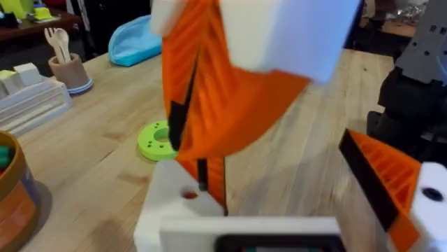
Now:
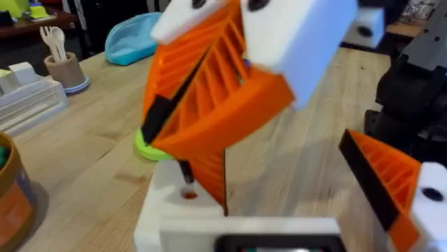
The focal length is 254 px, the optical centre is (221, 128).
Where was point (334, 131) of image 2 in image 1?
[337, 131]
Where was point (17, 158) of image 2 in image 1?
[22, 158]
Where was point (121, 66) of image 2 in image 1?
[124, 67]
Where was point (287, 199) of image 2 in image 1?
[289, 199]
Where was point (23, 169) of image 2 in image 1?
[27, 168]
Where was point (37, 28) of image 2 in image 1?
[41, 29]
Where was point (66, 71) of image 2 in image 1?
[69, 71]
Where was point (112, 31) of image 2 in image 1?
[116, 33]
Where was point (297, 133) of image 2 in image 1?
[299, 134]
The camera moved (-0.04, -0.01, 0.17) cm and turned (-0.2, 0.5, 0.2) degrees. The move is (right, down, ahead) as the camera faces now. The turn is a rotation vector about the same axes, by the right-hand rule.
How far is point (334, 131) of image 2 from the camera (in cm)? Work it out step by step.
Same point in image 1: (337, 131)
Lens distortion: small
Without the rotation = (337, 131) rotated by (0.2, -0.5, -0.2) degrees = (334, 130)
Parallax in y = 130 − 131 = -1 px, too small to triangulate
Estimated depth ≈ 47.3 cm
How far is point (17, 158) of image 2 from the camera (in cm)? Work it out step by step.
Same point in image 1: (22, 158)
Lens distortion: small
Without the rotation = (22, 158) rotated by (0.2, -0.5, -0.2) degrees = (19, 158)
Parallax in x = 19 − 17 = 2 px, too small to triangulate
Estimated depth ≈ 26.7 cm
